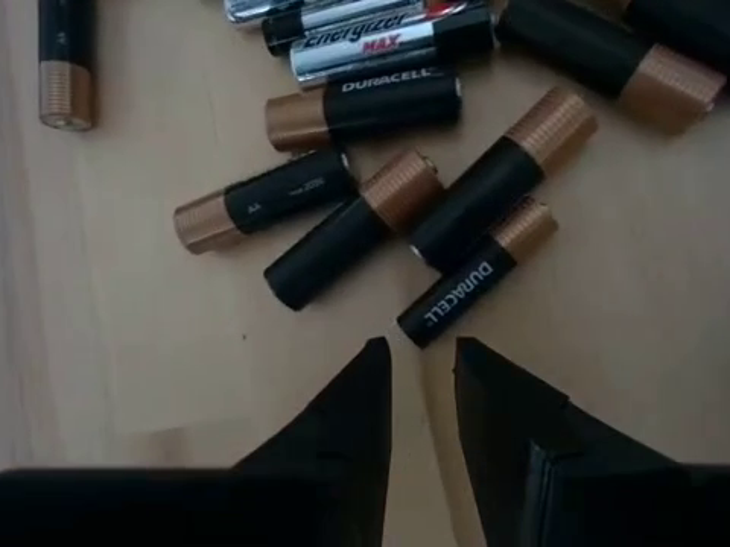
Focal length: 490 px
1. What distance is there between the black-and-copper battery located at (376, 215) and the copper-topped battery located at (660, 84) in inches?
2.6in
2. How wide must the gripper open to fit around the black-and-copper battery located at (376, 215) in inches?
0.5in
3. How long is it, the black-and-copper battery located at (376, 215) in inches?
1.9in
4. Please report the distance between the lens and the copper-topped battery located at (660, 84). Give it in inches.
4.1in
